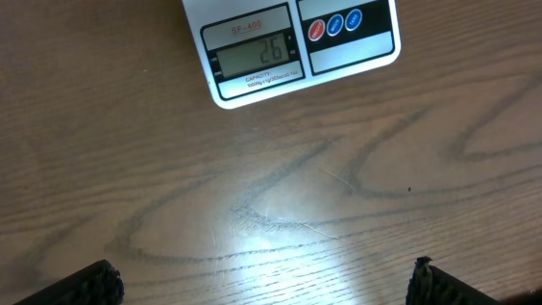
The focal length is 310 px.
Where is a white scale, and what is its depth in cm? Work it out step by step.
Pixel: (279, 46)
Edges: (199, 54), (398, 54)
Span in the image = 398 - 199 = 199 px
True span ≈ 15.3 cm
Distance from the camera = focal length * true span / span in the image = 310 * 15.3 / 199 = 23.8 cm
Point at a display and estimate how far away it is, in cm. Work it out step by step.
Pixel: (261, 53)
Edges: (220, 65), (285, 46)
Span in the image = sqrt((285 - 220)^2 + (65 - 46)^2) = 68 px
True span ≈ 5.1 cm
Distance from the camera = focal length * true span / span in the image = 310 * 5.1 / 68 = 23.2 cm
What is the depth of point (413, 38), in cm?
25.4
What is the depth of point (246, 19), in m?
0.227
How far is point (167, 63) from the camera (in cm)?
25.0
